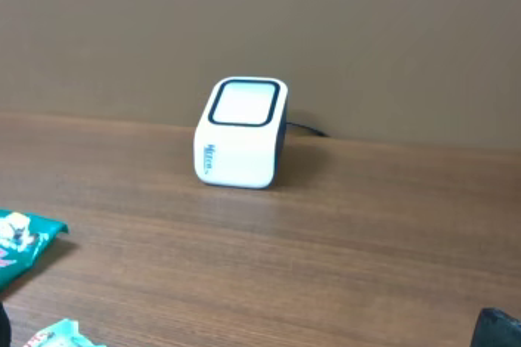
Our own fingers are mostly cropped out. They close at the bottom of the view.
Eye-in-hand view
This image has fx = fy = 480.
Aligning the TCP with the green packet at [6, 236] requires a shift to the left.
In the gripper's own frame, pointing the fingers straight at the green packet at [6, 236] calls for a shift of 0.211 m left and 0.172 m down.
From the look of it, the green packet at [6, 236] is 0.425 m from the camera.
